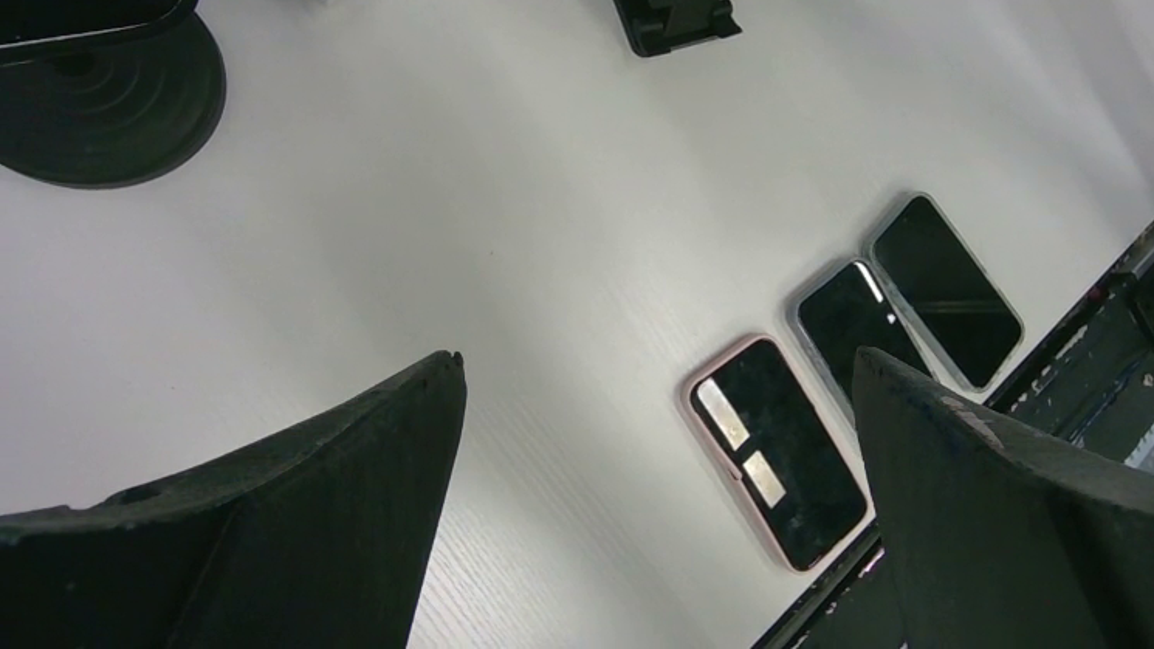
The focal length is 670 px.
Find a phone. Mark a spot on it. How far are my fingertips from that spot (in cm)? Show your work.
Where the fingertips would meet: at (655, 363), depth ≈ 14.9 cm
Phone: at (747, 401), depth ≈ 42.7 cm
Ahead = object depth - fingertip depth = 42.7 - 14.9 = 27.8 cm
Right of the fingertips ≈ 5.5 cm
Down from the fingertips ≈ 5.9 cm
Straight-line distance = √(ahead² + right² + down²) = √(27.8² + 5.5² + 5.9²) = 28.9 cm
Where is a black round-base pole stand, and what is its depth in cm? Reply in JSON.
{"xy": [109, 113], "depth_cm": 31.4}
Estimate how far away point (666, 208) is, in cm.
43.0
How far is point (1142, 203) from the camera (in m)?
0.595
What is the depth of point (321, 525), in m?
0.087
